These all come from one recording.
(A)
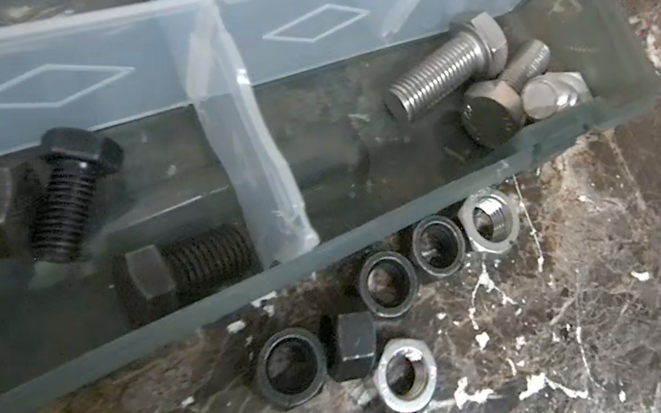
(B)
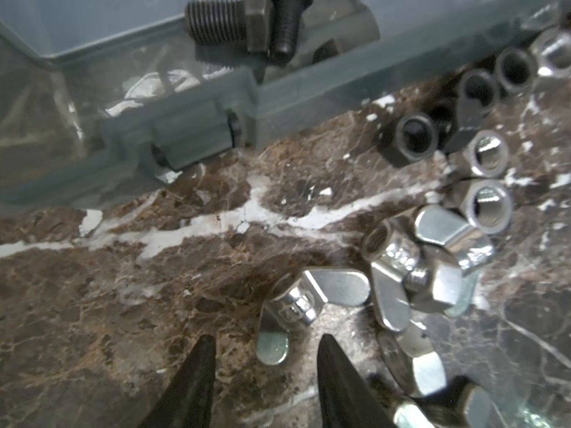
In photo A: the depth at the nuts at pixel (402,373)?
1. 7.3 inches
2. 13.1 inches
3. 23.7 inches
1

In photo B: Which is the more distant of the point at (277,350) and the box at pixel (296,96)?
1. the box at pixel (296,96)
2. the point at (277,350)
2

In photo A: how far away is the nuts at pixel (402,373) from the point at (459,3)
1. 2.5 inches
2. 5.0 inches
2

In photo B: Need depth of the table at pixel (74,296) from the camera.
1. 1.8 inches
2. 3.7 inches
2

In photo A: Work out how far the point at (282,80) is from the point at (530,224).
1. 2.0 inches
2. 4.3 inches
2

